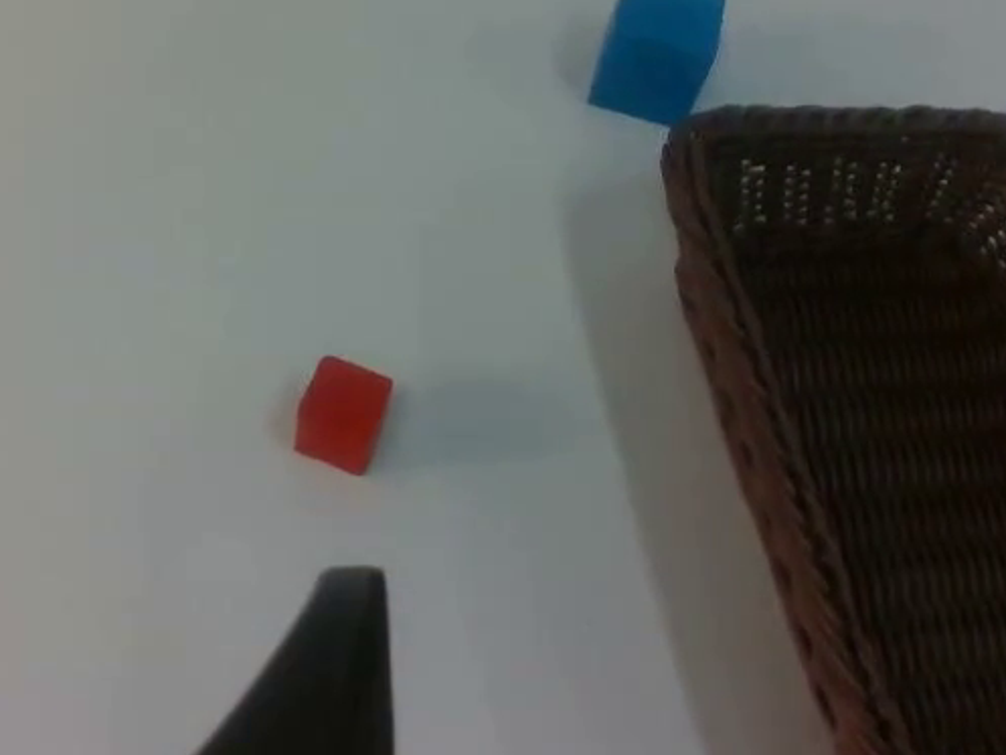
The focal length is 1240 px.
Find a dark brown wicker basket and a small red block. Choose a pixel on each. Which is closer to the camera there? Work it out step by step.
Dark brown wicker basket: pixel (899, 411), depth ≈ 50.9 cm
Small red block: pixel (345, 411), depth ≈ 44.8 cm
Comparison: 44.8 < 50.9
Answer: small red block
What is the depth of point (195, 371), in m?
0.48
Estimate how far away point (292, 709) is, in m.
0.12
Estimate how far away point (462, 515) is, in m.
0.47
